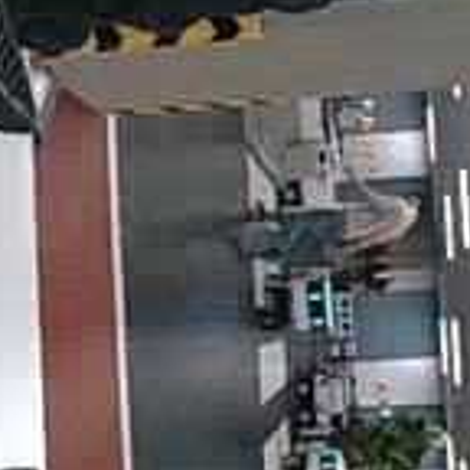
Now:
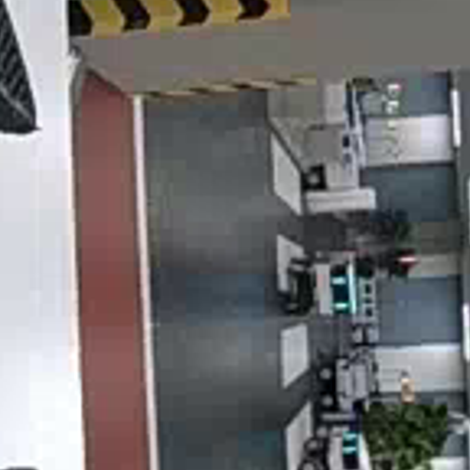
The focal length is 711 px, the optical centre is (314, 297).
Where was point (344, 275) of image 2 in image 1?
[320, 291]
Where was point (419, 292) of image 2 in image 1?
[395, 306]
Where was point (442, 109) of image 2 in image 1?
[417, 125]
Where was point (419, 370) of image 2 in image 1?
[396, 384]
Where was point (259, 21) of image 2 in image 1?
[231, 42]
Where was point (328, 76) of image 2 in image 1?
[302, 92]
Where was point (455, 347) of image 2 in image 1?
[432, 361]
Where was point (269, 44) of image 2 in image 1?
[244, 60]
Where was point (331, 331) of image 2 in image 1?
[308, 346]
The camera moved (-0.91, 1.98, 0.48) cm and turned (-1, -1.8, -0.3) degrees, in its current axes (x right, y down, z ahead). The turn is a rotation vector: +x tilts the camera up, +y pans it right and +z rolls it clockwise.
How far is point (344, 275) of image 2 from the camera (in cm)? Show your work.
Match in image 1: (320, 291)
Lens distortion: small
Corrected for the turn = (320, 291) rotated by (1, 1.8, 0.3) degrees = (342, 279)
Parallax in y = 279 - 275 = 4 px, too small to triangulate
Depth: about 716.5 cm
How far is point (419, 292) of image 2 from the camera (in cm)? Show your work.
Match in image 1: (395, 306)
Lens distortion: small
Corrected for the turn = (395, 306) rotated by (1, 1.8, 0.3) degrees = (418, 294)
Parallax in y = 294 - 292 = 2 px, too small to triangulate
Depth: about 974.1 cm
